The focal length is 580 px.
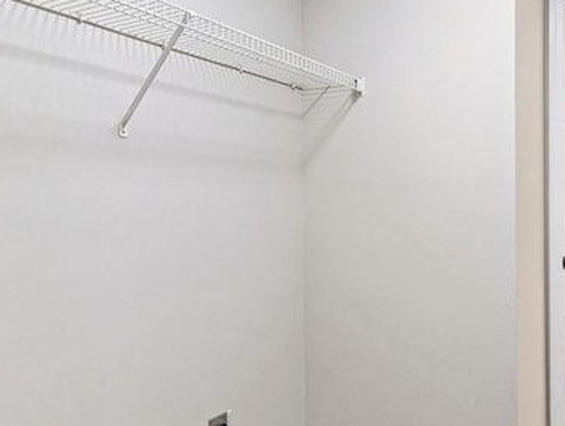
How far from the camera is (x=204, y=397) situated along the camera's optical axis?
1996 millimetres

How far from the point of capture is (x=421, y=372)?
214 centimetres

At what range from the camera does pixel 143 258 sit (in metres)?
1.80

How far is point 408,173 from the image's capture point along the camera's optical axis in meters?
2.17

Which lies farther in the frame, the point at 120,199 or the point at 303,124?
the point at 303,124

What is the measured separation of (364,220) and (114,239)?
98 cm

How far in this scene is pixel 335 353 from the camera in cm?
238

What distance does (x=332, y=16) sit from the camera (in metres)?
2.39

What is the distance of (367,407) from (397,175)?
36.9 inches

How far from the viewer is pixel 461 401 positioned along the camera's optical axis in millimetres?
2044

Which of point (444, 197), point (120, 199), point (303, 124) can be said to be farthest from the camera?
point (303, 124)

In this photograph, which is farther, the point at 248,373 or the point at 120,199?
the point at 248,373

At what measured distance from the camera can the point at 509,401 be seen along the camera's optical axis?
194 cm

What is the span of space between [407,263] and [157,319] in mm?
929

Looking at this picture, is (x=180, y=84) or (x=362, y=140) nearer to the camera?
(x=180, y=84)

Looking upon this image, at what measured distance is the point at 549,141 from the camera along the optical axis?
7.74ft

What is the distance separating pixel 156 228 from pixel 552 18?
183cm

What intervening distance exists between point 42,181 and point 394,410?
1488mm

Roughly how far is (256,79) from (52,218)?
96 centimetres

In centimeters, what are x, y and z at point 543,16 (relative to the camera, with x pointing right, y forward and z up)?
(111, 234, 84)

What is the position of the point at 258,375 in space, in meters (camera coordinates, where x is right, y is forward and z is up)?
(-0.08, 2.23, -0.62)

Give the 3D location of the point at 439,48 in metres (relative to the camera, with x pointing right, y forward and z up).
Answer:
(0.59, 2.09, 0.61)

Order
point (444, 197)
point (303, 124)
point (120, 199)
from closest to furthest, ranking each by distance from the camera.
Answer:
point (120, 199), point (444, 197), point (303, 124)
